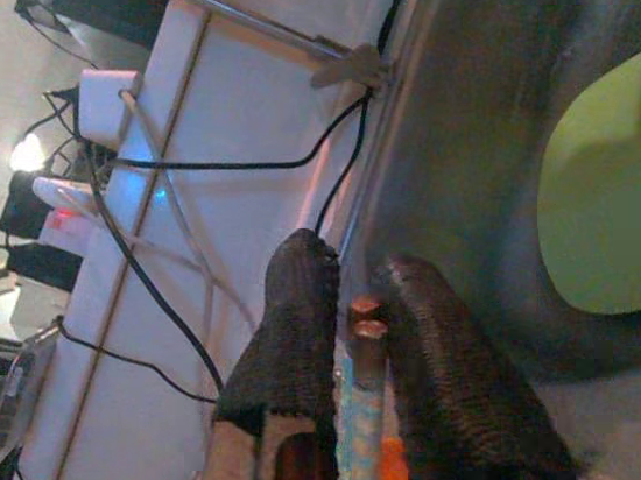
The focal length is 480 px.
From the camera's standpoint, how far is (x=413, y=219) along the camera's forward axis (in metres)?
0.44

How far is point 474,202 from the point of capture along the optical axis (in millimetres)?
449

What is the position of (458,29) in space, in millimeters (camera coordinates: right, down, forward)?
(132, -201, 452)

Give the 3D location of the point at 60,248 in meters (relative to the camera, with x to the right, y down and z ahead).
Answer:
(-0.288, 0.010, 0.518)

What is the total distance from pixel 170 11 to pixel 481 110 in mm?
324

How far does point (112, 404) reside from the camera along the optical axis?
0.48m

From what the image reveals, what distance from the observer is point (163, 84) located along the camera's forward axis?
1.559 ft

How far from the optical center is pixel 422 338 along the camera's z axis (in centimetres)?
7.0

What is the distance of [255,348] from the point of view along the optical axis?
70mm

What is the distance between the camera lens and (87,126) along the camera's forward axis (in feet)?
1.46

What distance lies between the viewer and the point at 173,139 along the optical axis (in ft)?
1.60

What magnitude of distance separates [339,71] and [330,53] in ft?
0.14

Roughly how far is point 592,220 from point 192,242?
367 millimetres

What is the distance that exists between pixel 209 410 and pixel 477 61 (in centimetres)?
44.7

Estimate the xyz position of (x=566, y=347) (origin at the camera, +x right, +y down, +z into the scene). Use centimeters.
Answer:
(18.8, 8.3, 35.8)

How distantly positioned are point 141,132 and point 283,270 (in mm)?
421

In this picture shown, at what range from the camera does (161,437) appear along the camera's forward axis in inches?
19.34

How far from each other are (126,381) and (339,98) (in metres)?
0.38
